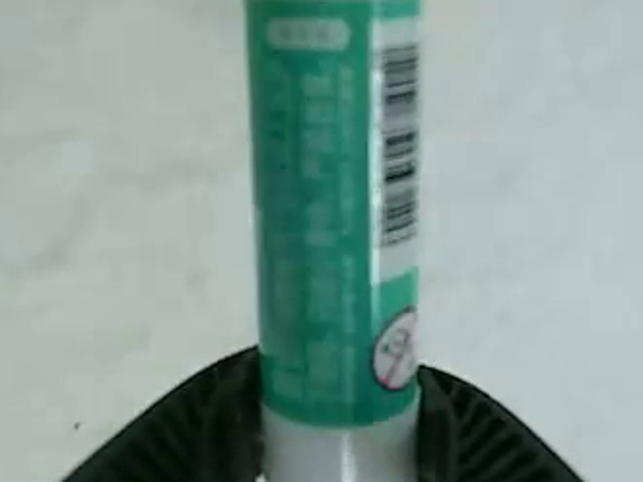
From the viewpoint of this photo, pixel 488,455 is 10.9 cm away.
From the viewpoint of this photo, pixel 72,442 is 21.9 cm away.
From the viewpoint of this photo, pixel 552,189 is 24.3 cm away.
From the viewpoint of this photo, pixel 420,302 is 24.0 cm away.
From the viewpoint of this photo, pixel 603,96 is 23.8 cm away.
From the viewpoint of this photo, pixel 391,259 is 11.4 cm away.
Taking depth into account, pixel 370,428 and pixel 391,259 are 2.3 cm apart.
